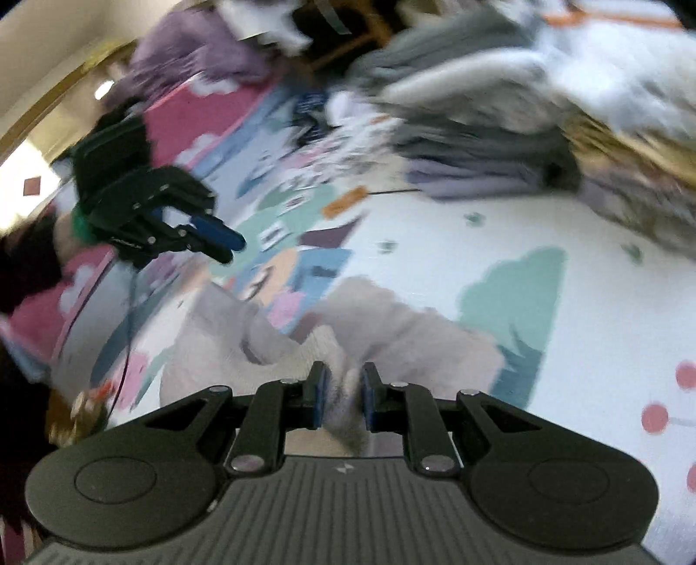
The camera depth at the point at (543, 221) is 29.7 cm.
From the look of it, the beige sweater seen at (382, 322) is 29.6 cm from the camera.
From where the picture was taken, the patterned play mat seen at (434, 244) is about 36.5 cm away.
Depth-wise, the point at (527, 227) exceeds the point at (561, 389) by 11.2 cm.
Taking depth into account, the beige sweater seen at (382, 322) and the patterned play mat seen at (434, 244) are 12.9 cm apart.
The distance between the lens and the point at (168, 42) is 86.7 cm.
The point at (543, 221) and the point at (561, 389) are 18.8 cm apart.
